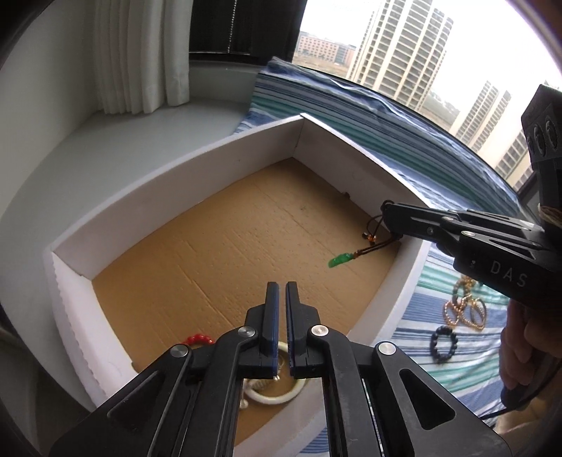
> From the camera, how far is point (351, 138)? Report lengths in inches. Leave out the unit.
21.8
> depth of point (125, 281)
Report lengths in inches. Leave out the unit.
9.4
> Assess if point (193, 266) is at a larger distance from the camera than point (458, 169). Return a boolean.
False
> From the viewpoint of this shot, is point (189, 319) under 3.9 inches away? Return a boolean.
False
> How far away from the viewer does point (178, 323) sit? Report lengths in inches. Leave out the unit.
9.0
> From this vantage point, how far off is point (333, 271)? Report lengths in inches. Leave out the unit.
12.3
